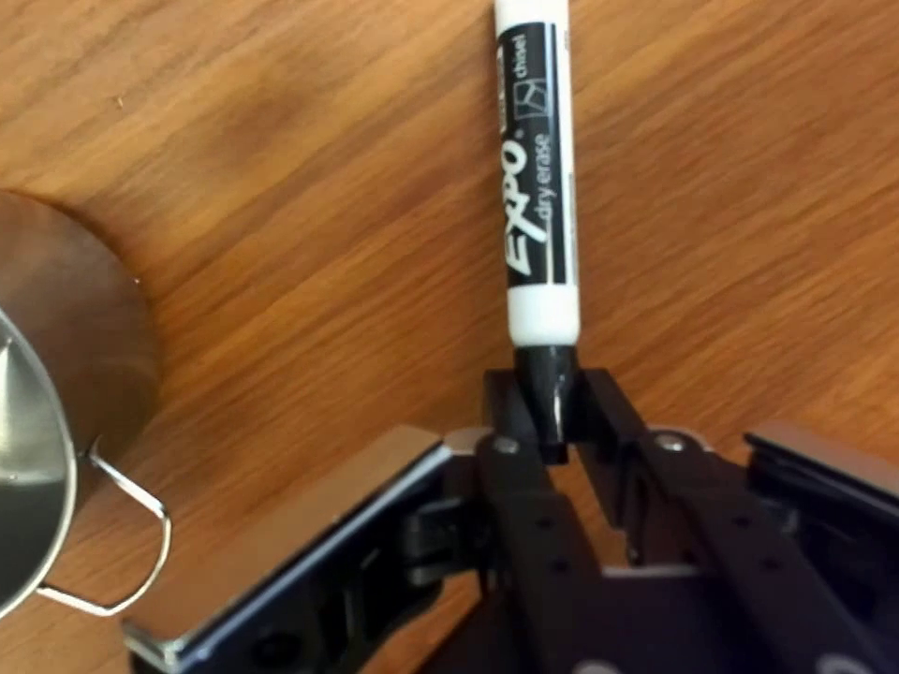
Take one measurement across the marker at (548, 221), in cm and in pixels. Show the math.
Physical span ≈ 1.7 cm
Edge pixels: (504, 223), (575, 220)
Span in the image = √((575 - 504)² + (223 - 220)²) = 71 px
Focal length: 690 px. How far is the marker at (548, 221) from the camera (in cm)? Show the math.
Depth = focal length · physical span / span in the image = 690 · 1.7 / 71 = 16.5 cm
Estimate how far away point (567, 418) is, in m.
0.158
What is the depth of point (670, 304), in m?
0.222
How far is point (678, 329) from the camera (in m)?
0.224
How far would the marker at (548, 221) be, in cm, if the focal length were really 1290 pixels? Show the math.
Depth = focal length · physical span / span in the image = 1290 · 1.7 / 71 = 30.9 cm
